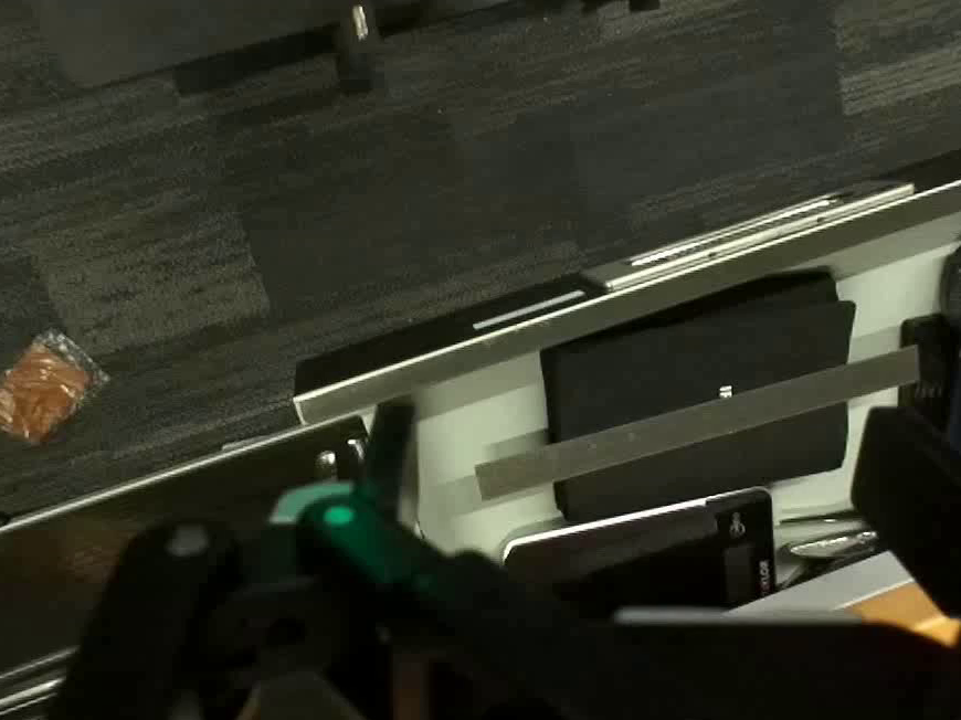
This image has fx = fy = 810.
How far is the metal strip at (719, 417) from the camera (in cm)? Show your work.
True size: about 31.8 cm
Edge pixels: (479, 483), (918, 363)
Size in pixels = sqrt((918 - 479)^2 + (483 - 363)^2) = 455 px
Depth = focal length * true size / size in pixels = 810 * 31.8 / 455 = 56.6 cm
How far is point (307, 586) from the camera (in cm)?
11.1
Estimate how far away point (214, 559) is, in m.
0.102
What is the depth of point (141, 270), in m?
1.235
